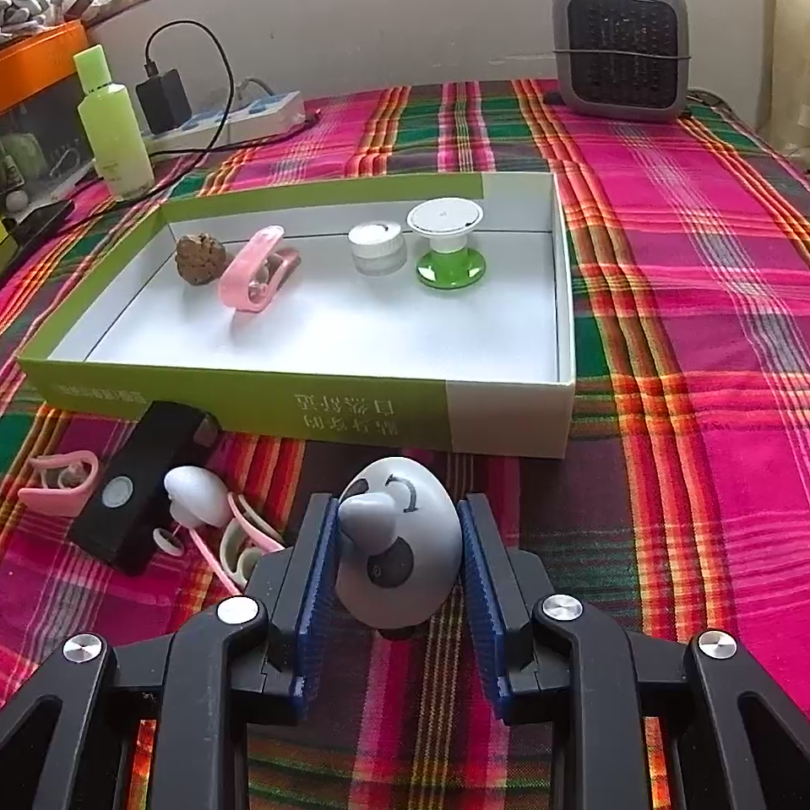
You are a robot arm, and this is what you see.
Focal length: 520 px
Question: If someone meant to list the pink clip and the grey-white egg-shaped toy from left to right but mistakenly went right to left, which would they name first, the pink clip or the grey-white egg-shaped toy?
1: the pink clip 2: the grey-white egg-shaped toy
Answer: 2

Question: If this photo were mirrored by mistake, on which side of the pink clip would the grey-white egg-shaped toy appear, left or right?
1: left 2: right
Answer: 1

